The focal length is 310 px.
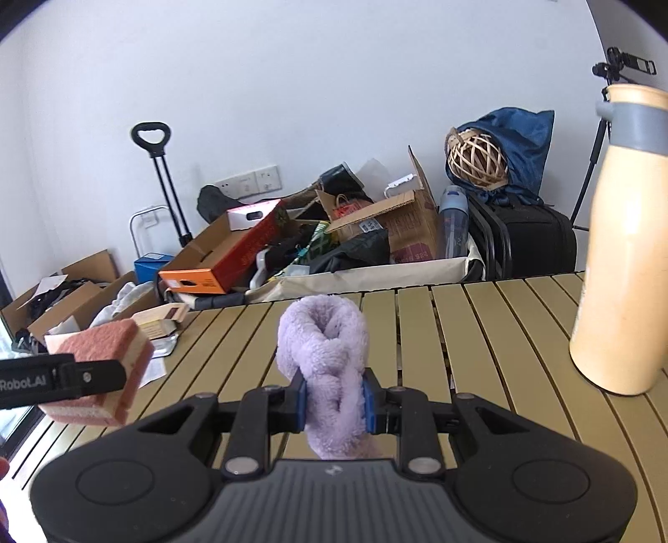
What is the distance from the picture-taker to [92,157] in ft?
3.38

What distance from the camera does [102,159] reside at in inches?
40.85

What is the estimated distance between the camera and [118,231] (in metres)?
1.22

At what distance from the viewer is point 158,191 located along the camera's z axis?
1117 mm

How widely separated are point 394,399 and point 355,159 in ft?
3.38

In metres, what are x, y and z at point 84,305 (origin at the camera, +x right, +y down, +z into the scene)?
(-1.055, 0.018, 0.986)

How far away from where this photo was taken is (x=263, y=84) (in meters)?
0.88

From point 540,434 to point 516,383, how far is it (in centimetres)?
29.2

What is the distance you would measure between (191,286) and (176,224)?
1.066ft

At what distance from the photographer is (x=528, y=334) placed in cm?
36.6

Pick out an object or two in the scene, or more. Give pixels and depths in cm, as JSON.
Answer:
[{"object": "purple cloth", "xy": [324, 364], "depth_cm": 12.4}]

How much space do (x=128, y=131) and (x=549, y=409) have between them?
1.59 meters

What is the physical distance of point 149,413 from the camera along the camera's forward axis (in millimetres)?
377

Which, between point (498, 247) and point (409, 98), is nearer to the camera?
point (498, 247)

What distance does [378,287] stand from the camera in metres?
0.60

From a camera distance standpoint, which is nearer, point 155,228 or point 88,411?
point 88,411

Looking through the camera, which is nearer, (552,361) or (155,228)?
(552,361)

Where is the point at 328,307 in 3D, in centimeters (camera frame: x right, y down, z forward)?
(-0.4, 0.3, 16.3)
